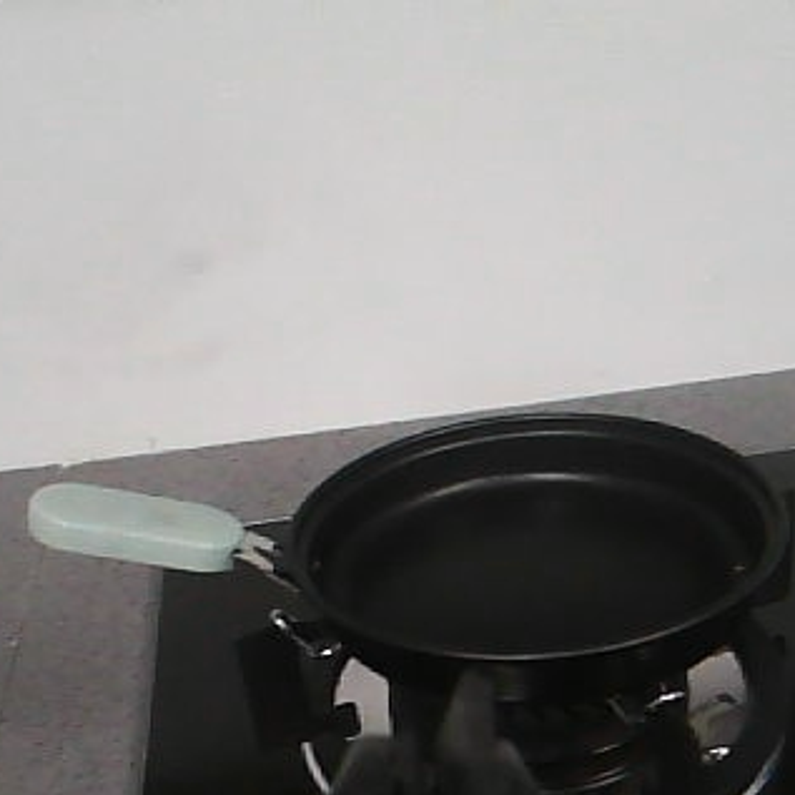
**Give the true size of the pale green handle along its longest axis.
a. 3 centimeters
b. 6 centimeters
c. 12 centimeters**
b.

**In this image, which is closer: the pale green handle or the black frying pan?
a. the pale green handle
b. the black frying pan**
a.

